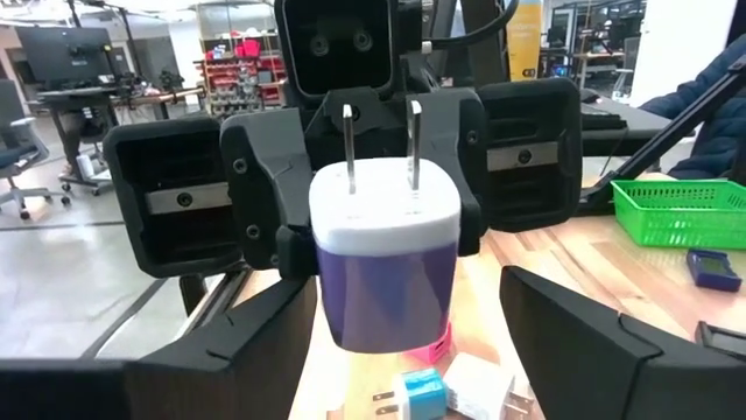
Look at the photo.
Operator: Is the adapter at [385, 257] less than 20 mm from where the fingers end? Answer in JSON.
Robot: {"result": false}
